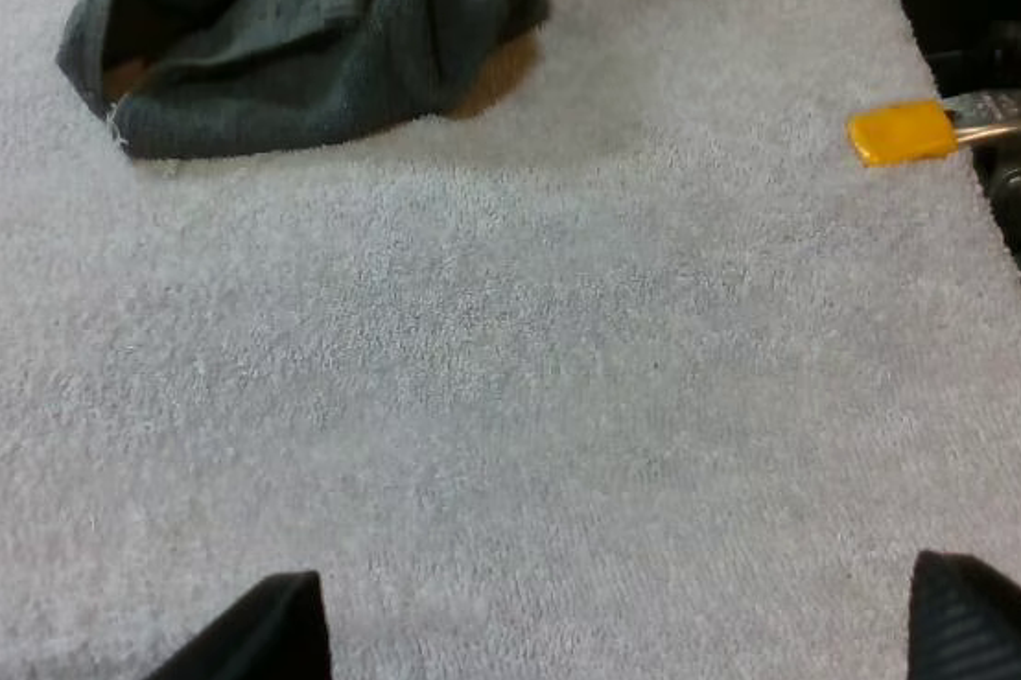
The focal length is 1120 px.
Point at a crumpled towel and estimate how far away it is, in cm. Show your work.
Position in the image: (297, 24)
Opposite edges: (59, 46), (496, 46)
Size in the image = 496 - 59 = 437 px
Real size: about 16.9 cm
Distance = focal length * real size / size in the image = 1120 * 16.9 / 437 = 43.3 cm
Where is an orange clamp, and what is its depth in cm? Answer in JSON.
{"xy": [977, 126], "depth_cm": 39.5}
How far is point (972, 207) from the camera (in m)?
0.375
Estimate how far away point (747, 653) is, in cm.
28.9
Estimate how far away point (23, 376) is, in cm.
38.5
